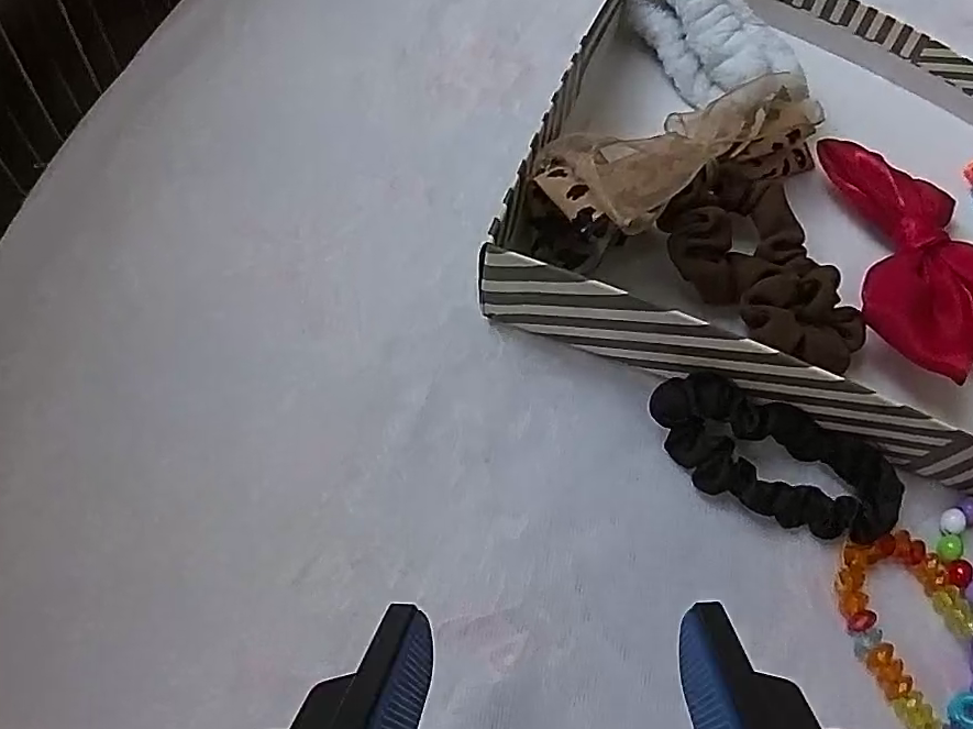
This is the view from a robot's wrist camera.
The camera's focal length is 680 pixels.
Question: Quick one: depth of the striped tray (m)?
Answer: 0.184

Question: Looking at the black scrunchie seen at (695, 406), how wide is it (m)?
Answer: 0.033

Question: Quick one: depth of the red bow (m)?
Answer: 0.211

